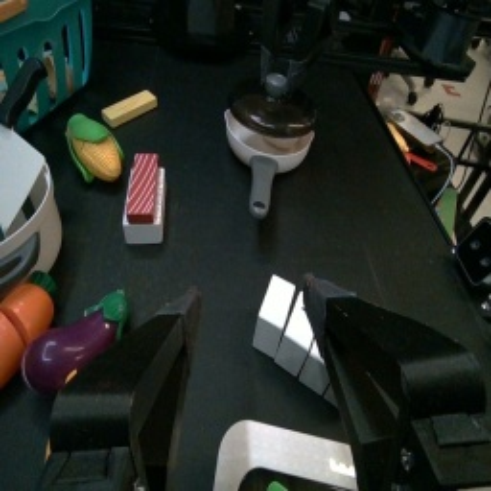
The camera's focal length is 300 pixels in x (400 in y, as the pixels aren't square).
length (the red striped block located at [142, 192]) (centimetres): 7.4
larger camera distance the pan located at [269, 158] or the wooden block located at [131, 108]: wooden block
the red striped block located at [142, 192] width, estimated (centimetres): 2.7
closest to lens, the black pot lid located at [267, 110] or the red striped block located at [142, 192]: red striped block
